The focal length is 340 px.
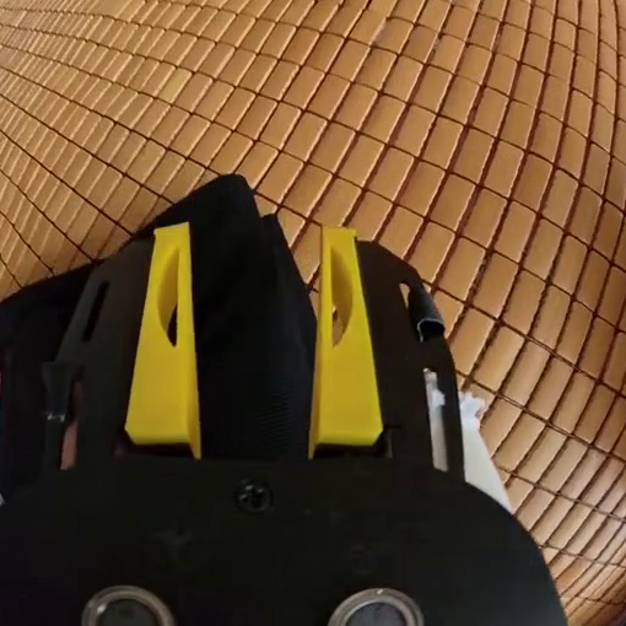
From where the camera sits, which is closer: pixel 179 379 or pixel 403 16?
pixel 179 379

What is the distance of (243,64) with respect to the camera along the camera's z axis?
24.0cm

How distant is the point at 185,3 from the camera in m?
0.248

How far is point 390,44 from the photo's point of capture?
0.731ft

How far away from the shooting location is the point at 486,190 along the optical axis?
219mm

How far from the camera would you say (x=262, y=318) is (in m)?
0.240

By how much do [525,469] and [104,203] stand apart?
0.401m

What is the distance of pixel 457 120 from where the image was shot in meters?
0.219

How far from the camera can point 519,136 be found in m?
0.212

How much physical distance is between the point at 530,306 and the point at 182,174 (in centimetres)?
28.0

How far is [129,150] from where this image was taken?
25.5cm

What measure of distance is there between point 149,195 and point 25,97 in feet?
0.960

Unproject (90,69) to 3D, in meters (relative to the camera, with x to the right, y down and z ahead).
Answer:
(-0.250, -0.266, 0.265)

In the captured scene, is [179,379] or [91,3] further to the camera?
[91,3]

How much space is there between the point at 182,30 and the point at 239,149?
0.556 feet

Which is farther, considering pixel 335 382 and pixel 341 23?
pixel 341 23

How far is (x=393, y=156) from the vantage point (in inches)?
8.98

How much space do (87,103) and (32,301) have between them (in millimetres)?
218

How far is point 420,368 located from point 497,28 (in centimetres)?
31.2

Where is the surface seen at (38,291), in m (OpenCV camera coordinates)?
(-0.256, -0.007, 0.259)

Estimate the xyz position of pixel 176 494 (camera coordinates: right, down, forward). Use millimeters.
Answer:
(-20, 30, 50)
